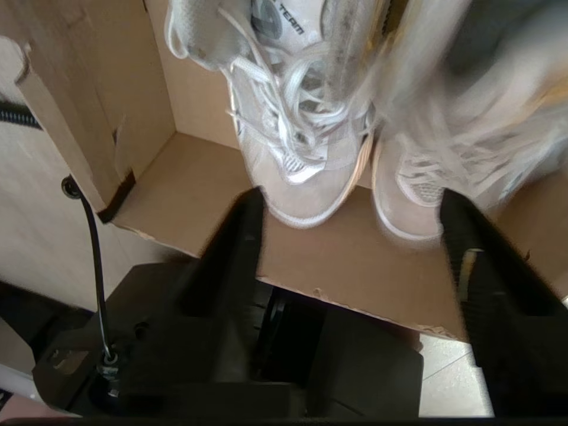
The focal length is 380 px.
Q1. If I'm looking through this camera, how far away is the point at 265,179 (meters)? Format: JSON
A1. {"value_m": 0.304}

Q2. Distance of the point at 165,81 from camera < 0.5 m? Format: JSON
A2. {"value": true}

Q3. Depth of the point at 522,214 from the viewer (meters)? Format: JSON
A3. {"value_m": 0.246}

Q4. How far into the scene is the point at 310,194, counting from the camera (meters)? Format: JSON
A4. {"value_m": 0.292}

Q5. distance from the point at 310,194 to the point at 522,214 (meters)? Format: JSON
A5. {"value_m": 0.150}

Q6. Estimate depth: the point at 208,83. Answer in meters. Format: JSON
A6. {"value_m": 0.325}

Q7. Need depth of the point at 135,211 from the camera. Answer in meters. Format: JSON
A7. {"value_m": 0.334}

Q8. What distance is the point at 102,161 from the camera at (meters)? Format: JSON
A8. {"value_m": 0.307}

